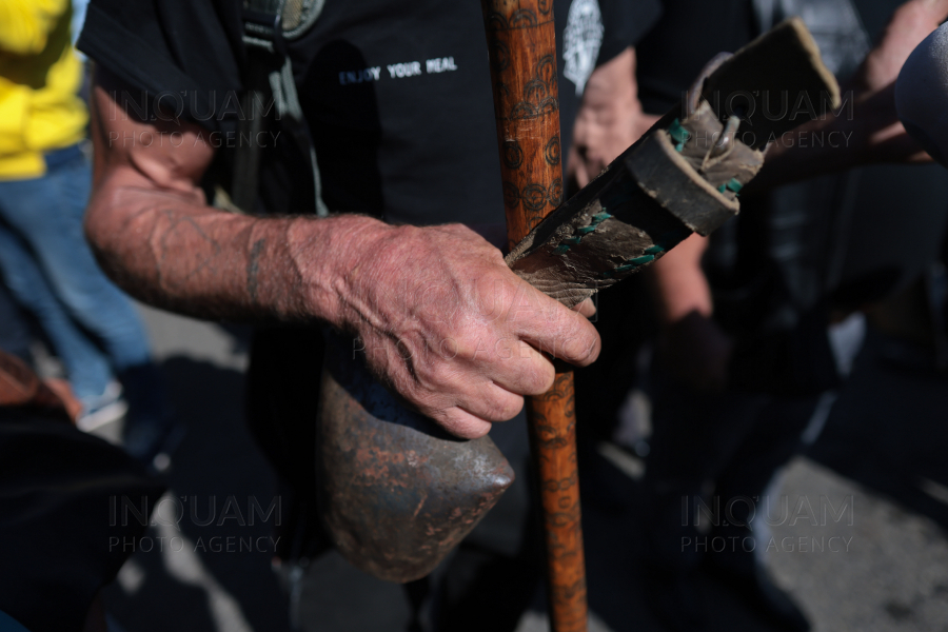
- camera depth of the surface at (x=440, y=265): 55 centimetres
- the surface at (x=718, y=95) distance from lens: 45 centimetres
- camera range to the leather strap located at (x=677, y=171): 44 centimetres
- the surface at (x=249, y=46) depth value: 66 centimetres
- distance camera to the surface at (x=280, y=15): 64 centimetres
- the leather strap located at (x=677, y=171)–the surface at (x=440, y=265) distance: 18 centimetres
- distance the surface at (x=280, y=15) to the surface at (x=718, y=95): 39 centimetres
